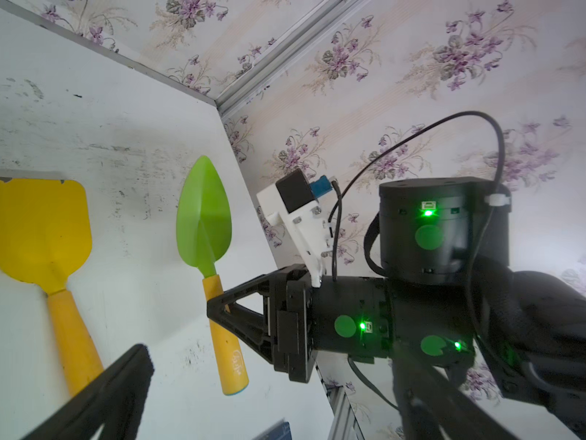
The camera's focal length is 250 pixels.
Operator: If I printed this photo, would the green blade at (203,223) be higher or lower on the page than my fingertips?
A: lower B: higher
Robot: B
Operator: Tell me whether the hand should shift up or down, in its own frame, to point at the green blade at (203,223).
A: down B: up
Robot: A
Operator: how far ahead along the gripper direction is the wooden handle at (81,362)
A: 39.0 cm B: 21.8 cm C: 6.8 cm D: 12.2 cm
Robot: C
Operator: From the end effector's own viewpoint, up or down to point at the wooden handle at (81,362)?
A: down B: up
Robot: A
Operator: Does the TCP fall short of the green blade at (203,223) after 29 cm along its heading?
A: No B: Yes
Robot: A
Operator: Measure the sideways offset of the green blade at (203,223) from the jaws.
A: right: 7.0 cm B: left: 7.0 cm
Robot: B
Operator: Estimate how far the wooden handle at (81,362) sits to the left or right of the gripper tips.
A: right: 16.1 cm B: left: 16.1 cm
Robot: B
